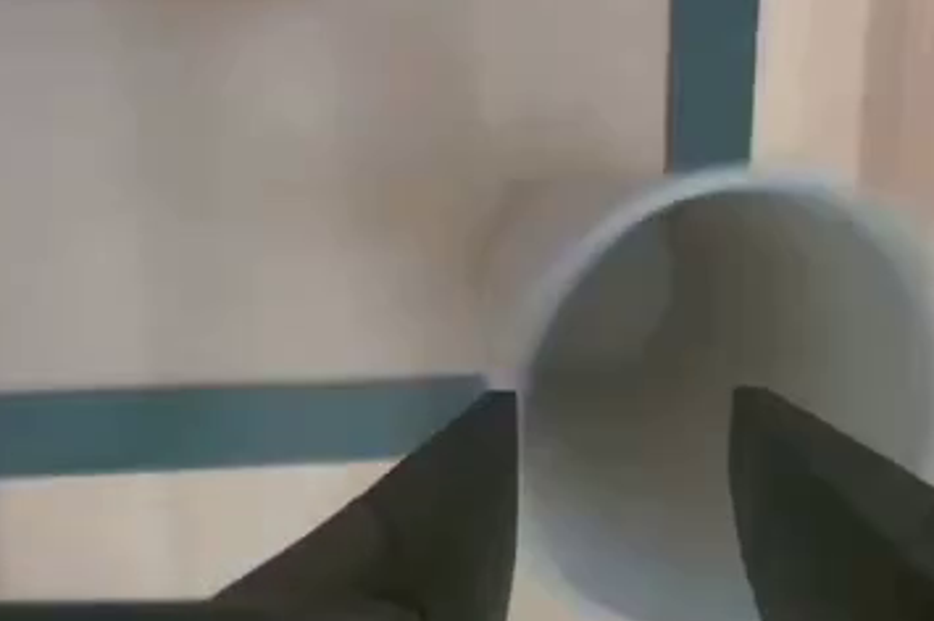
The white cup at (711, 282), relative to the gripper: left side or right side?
The white cup at (711, 282) is positioned to the gripper's right.

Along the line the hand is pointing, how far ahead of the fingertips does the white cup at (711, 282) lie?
The approach depth from the fingertips to the white cup at (711, 282) is about 12 cm.

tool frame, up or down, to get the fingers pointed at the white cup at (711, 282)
For pointing at the white cup at (711, 282), the required vertical shift in the gripper frame is down.

